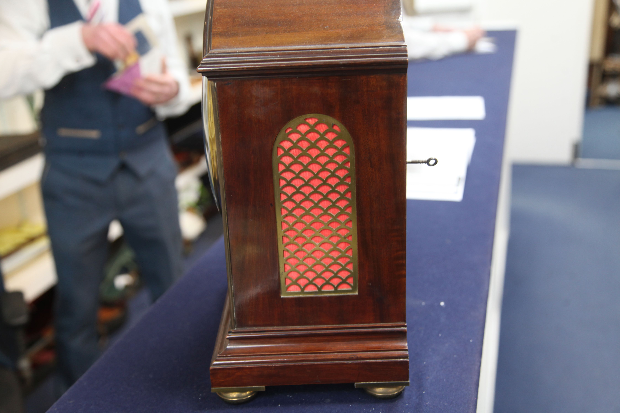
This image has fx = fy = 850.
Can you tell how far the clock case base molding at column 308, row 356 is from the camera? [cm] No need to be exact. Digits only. 81
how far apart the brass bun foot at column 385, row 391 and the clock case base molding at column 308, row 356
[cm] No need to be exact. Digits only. 8
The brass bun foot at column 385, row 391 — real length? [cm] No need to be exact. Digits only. 4
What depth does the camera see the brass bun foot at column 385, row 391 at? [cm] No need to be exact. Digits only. 81
